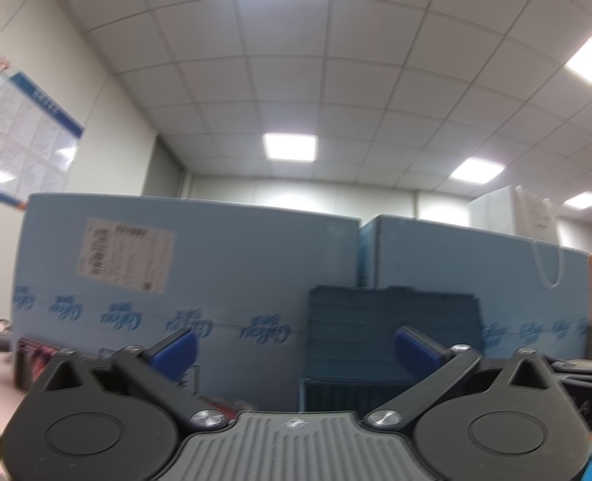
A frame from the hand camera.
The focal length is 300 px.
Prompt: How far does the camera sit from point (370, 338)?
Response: 0.28 m

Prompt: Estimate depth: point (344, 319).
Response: 0.29 m

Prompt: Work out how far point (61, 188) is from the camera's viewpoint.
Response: 1.73 m

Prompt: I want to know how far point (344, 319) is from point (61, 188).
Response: 2.34 m

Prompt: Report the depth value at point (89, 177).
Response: 2.06 m

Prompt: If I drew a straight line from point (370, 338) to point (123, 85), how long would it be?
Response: 2.97 m

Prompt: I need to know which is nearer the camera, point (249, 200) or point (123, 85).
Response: point (123, 85)

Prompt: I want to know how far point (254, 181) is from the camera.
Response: 4.26 m

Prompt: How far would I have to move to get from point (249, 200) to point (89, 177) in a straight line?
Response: 2.37 m

